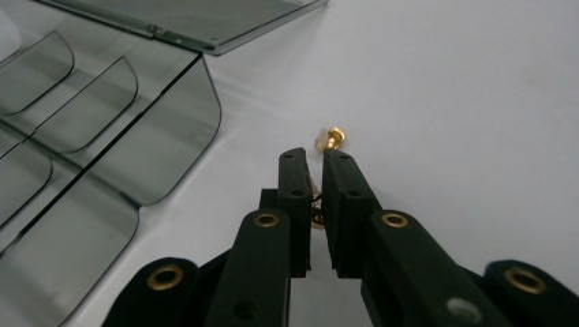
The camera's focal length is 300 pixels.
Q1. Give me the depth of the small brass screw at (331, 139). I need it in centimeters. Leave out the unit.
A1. 14.1

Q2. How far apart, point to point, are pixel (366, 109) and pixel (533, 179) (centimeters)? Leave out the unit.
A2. 7.8

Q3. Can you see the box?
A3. Yes

